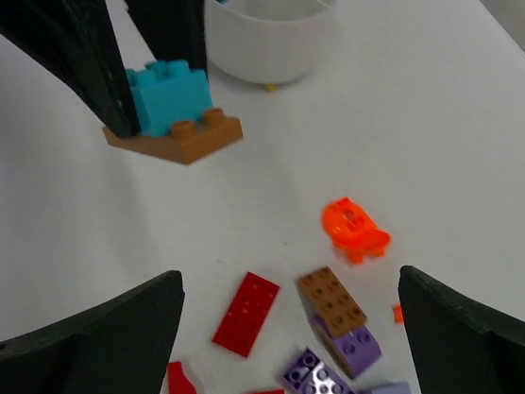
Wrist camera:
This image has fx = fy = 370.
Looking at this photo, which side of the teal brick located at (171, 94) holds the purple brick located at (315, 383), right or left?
right
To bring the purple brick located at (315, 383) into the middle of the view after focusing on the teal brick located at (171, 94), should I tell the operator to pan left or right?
right
